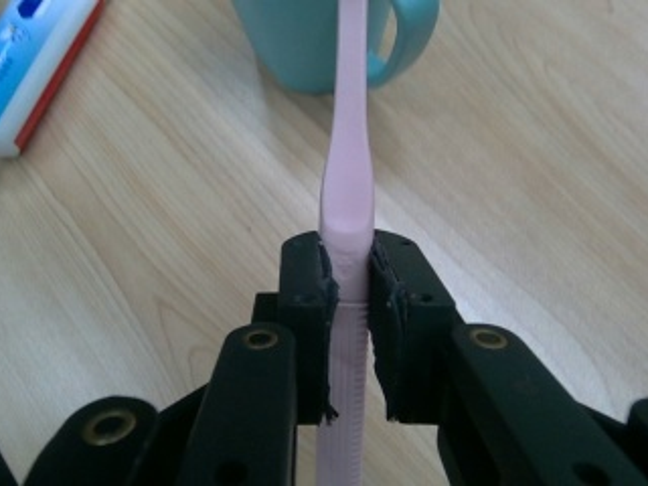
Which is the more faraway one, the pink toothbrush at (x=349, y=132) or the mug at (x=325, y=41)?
mug
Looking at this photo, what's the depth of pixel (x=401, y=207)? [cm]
22.0
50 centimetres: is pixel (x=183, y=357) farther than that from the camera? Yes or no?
no
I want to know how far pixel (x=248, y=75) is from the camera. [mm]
245
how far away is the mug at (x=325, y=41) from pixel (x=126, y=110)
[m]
0.124
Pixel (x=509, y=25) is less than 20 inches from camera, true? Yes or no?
yes
